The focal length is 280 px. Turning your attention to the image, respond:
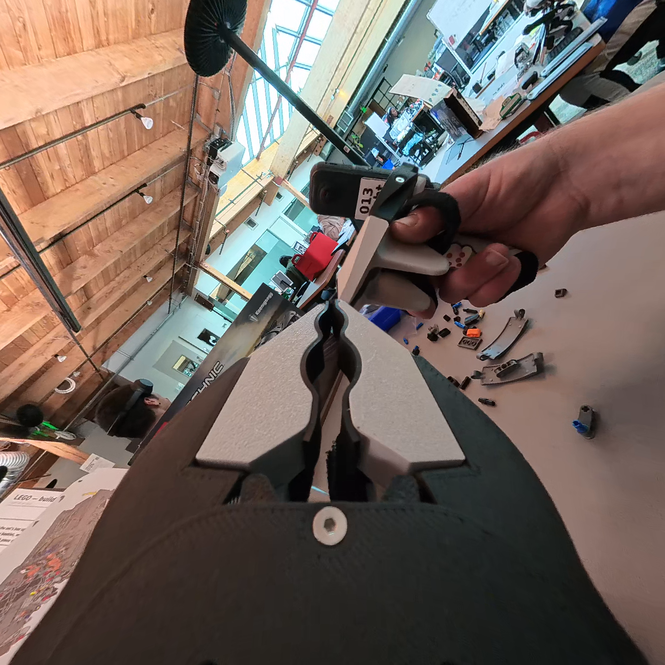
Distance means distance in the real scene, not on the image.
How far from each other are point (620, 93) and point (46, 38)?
12.292ft

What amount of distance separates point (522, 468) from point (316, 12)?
7258 mm

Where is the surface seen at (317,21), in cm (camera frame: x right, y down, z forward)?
(-26.3, -542.7, 487.7)

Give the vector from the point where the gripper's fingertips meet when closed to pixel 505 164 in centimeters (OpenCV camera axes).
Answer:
(11.2, -9.3, 2.9)

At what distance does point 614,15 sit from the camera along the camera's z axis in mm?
1144

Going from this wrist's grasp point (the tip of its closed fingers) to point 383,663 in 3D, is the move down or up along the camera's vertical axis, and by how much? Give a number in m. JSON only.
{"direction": "down", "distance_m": 0.058}

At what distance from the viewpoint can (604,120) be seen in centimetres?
16.8

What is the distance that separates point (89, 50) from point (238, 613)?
4.03 metres

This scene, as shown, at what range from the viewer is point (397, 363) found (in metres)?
0.09

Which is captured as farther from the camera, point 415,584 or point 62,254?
point 62,254

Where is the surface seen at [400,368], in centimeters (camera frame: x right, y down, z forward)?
(2.2, 1.2, 9.0)

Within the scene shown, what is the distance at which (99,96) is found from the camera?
9.011 ft

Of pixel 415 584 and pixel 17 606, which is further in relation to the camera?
pixel 17 606

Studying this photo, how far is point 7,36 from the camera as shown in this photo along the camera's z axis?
1925mm

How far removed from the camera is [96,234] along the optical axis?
3994 mm

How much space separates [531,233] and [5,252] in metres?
4.14

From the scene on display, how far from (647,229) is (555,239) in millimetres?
153

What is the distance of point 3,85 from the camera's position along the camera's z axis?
1.99 meters

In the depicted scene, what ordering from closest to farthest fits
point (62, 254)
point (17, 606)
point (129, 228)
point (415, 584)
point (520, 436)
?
1. point (415, 584)
2. point (520, 436)
3. point (17, 606)
4. point (62, 254)
5. point (129, 228)

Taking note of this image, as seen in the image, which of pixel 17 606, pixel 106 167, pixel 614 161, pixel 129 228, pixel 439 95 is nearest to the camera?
pixel 614 161

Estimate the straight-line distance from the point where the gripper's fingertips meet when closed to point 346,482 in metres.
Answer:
0.29

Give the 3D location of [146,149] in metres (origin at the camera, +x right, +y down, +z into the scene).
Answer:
(-2.488, -2.442, 3.729)

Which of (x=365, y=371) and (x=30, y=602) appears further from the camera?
(x=30, y=602)

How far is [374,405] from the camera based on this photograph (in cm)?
7.7

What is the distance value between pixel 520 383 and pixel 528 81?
1707 mm

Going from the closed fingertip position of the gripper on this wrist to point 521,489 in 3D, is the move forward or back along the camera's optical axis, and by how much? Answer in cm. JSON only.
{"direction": "back", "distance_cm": 9.4}

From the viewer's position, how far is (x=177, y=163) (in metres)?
4.59
